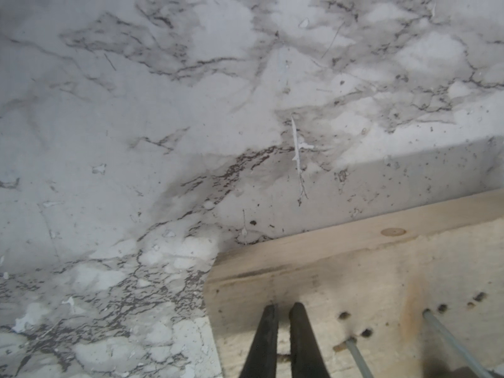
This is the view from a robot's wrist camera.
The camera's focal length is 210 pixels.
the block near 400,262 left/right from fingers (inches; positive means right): 2.0
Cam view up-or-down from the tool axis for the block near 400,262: up
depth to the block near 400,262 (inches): 3.6
